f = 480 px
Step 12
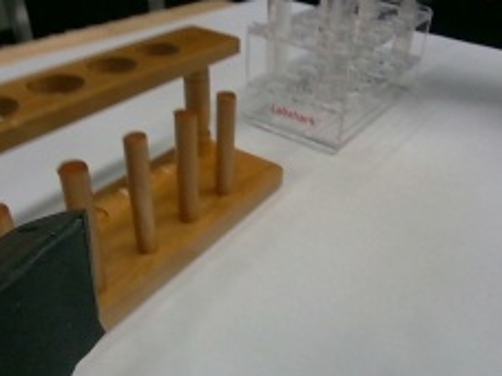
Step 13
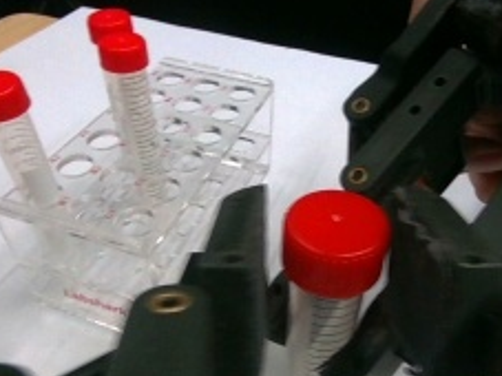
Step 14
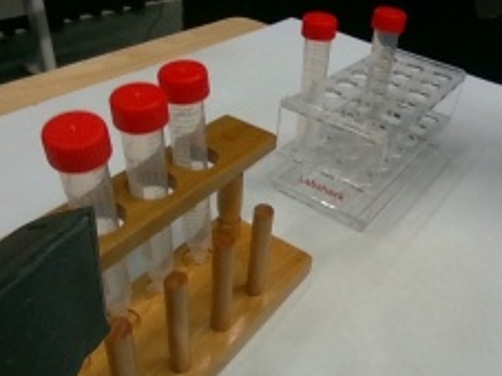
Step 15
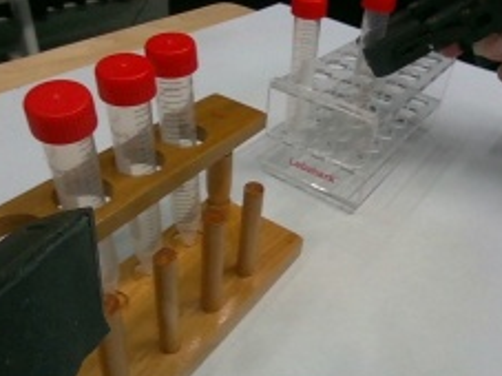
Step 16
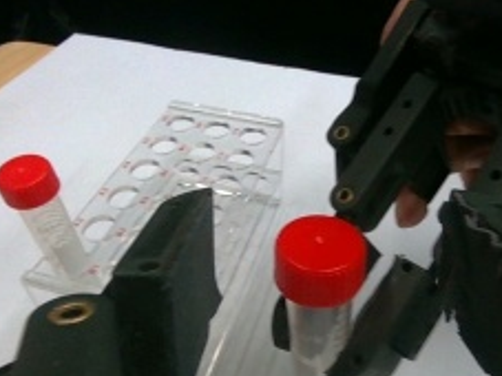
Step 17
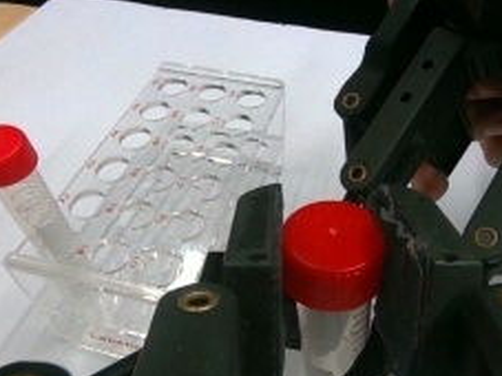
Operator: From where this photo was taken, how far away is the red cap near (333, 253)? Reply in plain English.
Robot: The photo places the red cap near (333, 253) at a depth of 7.8 cm.
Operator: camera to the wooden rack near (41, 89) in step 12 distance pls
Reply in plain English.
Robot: The range from the camera to the wooden rack near (41, 89) in step 12 is 20.8 cm.
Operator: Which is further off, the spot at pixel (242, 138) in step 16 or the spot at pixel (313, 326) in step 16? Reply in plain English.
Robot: Of the spot at pixel (242, 138) in step 16 and the spot at pixel (313, 326) in step 16, the more distant from the viewpoint is the spot at pixel (242, 138) in step 16.
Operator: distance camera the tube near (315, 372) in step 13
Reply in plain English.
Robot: The distance between the lens and the tube near (315, 372) in step 13 is 11.4 cm.
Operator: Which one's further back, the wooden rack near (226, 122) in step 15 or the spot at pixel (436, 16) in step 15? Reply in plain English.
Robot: Between the wooden rack near (226, 122) in step 15 and the spot at pixel (436, 16) in step 15, the object deeper in the scene is the spot at pixel (436, 16) in step 15.
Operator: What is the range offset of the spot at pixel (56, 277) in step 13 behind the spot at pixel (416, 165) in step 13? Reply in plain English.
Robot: The spot at pixel (56, 277) in step 13 is farther from the camera than the spot at pixel (416, 165) in step 13 by 11.5 cm.
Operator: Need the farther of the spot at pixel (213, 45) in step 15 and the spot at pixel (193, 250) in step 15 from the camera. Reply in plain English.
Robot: Comparing the spot at pixel (193, 250) in step 15 and the spot at pixel (213, 45) in step 15, the more distant object is the spot at pixel (213, 45) in step 15.
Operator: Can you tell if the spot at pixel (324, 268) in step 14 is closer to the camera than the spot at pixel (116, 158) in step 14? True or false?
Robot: true
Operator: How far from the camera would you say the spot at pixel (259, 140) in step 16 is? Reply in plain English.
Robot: The spot at pixel (259, 140) in step 16 is at a depth of 30.1 cm.
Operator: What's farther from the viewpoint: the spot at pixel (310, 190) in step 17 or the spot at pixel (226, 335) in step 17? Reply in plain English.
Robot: Of the spot at pixel (310, 190) in step 17 and the spot at pixel (226, 335) in step 17, the more distant from the viewpoint is the spot at pixel (310, 190) in step 17.
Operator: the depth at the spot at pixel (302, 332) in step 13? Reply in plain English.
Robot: The depth of the spot at pixel (302, 332) in step 13 is 10.8 cm.
